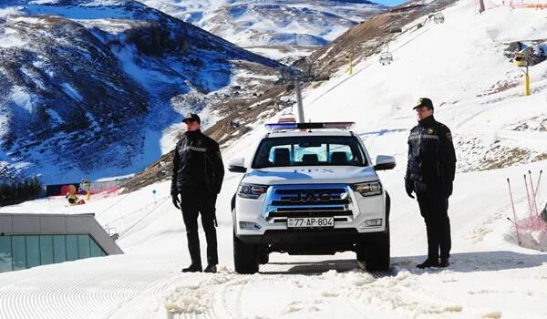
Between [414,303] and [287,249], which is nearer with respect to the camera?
[414,303]

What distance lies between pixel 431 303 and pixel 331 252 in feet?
12.8

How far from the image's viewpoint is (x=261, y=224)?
10.2 m

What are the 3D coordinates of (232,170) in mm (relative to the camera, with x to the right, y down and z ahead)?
(-551, 151, 11172)

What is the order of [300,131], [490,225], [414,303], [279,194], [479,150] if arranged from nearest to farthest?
[414,303] → [279,194] → [300,131] → [490,225] → [479,150]

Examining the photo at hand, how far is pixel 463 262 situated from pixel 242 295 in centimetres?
374

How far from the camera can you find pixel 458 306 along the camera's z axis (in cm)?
647

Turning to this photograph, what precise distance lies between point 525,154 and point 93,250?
21.4 m

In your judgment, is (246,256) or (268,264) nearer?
(246,256)

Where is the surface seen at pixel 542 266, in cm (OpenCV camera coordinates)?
(306, 122, 956)

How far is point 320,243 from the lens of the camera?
10.1 meters

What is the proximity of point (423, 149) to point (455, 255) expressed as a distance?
8.14 feet

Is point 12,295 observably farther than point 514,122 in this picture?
No

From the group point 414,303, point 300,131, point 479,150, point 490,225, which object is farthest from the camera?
point 479,150

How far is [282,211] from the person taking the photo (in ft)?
33.2

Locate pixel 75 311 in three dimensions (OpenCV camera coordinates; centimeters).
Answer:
(-167, 128, 708)

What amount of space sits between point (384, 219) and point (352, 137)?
1.87 meters

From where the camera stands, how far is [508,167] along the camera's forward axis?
29.2 metres

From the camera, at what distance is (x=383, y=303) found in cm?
700

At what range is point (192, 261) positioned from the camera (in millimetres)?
11102

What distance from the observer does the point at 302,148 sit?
12.0m

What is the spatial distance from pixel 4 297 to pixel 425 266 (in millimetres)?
5042

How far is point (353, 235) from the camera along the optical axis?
10109mm
